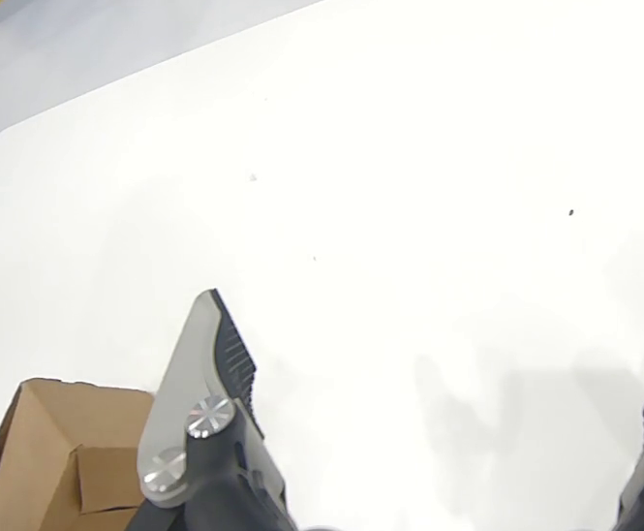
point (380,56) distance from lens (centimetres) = 36.7
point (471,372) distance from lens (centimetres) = 23.7
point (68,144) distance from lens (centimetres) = 60.0
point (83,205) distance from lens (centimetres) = 52.9
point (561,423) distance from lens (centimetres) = 20.2
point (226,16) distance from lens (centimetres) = 194.7
